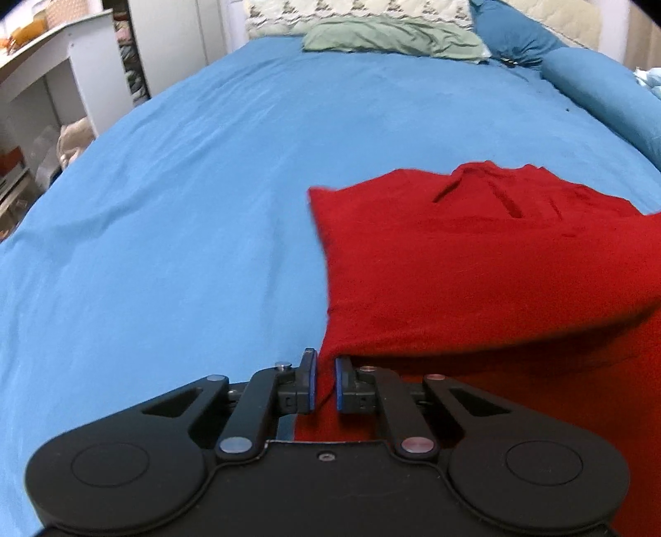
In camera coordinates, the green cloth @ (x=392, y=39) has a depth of 29.3 inches.
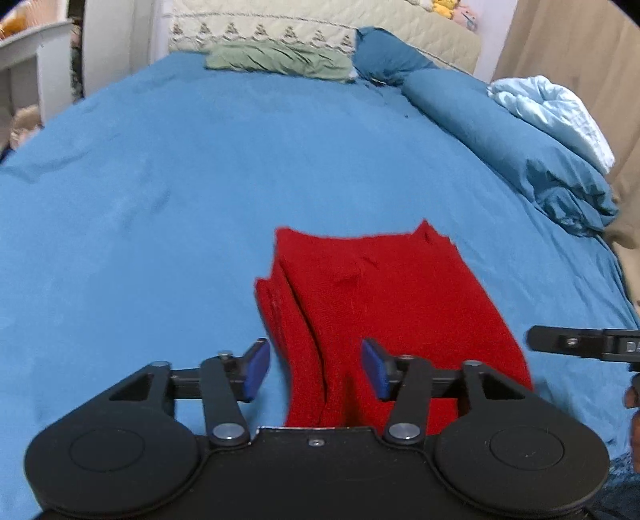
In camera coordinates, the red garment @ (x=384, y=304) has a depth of 10.4 inches.
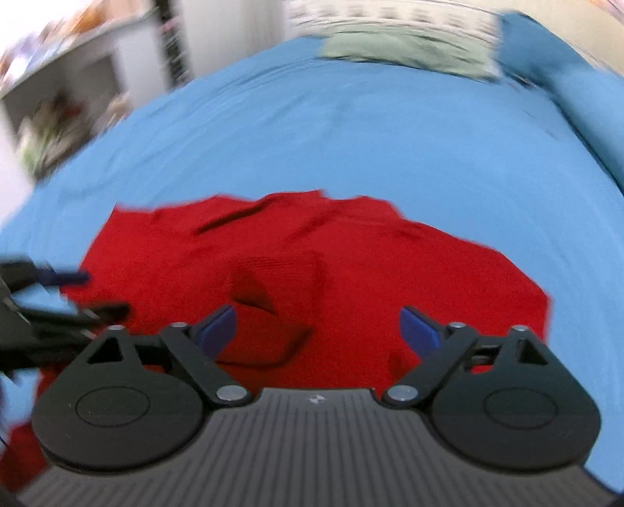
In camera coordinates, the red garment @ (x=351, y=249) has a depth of 11.2 inches.
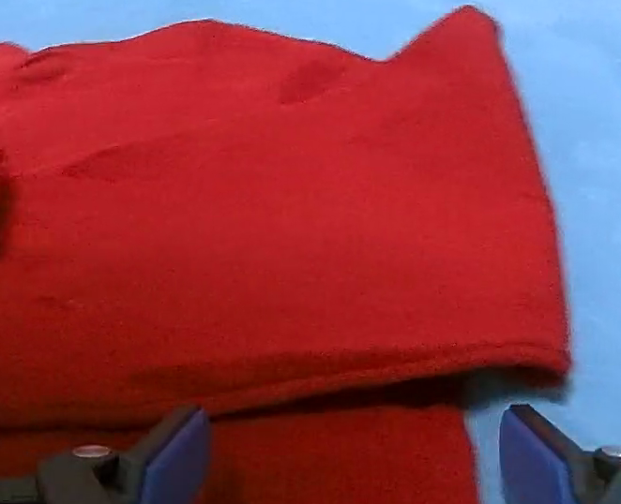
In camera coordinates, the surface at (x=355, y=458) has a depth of 6.1 inches.
